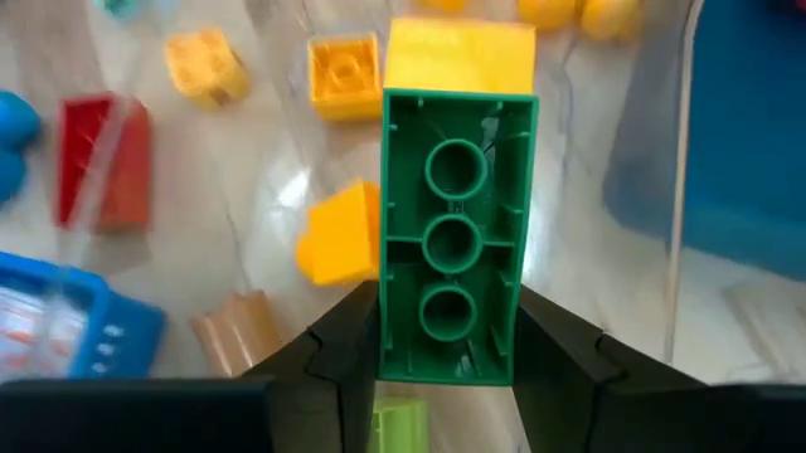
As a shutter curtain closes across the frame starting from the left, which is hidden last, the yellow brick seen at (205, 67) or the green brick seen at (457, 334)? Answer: the green brick
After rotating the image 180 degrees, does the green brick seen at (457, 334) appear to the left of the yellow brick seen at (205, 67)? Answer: yes
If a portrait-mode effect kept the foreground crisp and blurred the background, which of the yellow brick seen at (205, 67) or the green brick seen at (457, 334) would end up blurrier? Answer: the yellow brick
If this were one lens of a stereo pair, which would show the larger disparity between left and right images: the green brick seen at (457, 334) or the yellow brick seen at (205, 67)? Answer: the green brick
